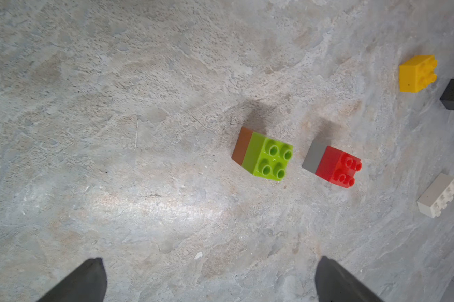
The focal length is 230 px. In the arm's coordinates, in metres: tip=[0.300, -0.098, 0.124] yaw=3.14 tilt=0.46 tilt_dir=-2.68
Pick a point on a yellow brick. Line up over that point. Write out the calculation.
Yellow brick: pixel (416, 70)
Where the gripper would land: (158, 169)
Error right in the image ≈ 0.291 m
Error up in the image ≈ 0.074 m
Image right, in the arm's axes = (cos(yaw), sin(yaw)) = (cos(3.14), sin(3.14)) = (-1.000, 0.002)
Image up, in the arm's axes = (-sin(yaw), cos(yaw)) = (-0.002, -1.000)
Move = error right × image right + error up × image up = 0.291 × (-1.000, 0.002) + 0.074 × (-0.002, -1.000) = (-0.291, -0.073) m
New position = tip + move = (0.300, -0.098) + (-0.291, -0.073) = (0.009, -0.171) m
Distance to move = √((-0.291)² + (-0.073)²) = 0.300 m
Lined up already (within 0.02 m)? 0.300 ≥ 0.02, so no
